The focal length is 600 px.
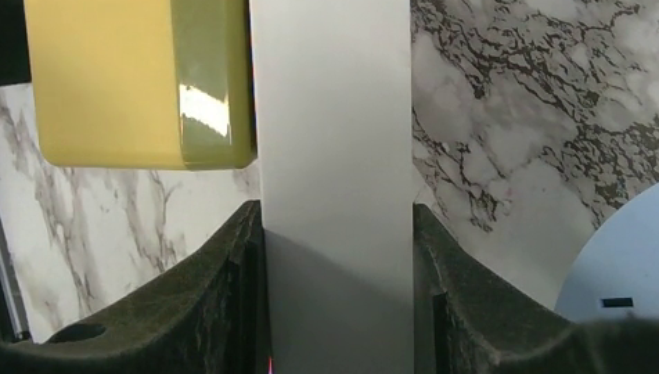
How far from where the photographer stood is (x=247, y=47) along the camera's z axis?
0.385 ft

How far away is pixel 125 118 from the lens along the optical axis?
0.122 metres

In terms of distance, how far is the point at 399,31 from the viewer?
11.2 cm

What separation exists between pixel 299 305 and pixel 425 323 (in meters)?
0.034

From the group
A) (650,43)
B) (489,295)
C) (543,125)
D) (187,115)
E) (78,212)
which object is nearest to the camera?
(489,295)

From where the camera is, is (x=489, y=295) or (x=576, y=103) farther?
(x=576, y=103)

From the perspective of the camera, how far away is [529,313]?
7.9cm

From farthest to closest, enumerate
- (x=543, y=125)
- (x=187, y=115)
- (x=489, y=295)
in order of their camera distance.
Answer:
(x=543, y=125) > (x=187, y=115) > (x=489, y=295)

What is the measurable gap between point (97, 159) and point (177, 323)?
6.1cm

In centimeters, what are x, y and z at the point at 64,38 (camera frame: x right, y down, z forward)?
(-5.3, -3.0, 12.0)

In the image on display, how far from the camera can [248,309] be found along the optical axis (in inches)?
4.37

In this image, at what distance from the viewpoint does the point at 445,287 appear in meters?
0.090

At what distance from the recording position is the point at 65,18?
11.9 cm

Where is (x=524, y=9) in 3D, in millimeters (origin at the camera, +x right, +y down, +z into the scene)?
(59, -54, 175)

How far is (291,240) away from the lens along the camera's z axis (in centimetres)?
12.4

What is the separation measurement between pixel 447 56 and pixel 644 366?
0.173 m

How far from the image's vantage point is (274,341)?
130 mm

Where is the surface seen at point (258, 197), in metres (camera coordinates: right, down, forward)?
(-0.031, 0.004, 0.269)

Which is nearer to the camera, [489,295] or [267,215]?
[489,295]

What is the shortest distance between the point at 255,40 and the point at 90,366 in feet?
0.250

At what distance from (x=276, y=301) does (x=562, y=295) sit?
2.67 inches

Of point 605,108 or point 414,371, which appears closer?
point 414,371

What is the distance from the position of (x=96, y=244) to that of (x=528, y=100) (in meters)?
0.296
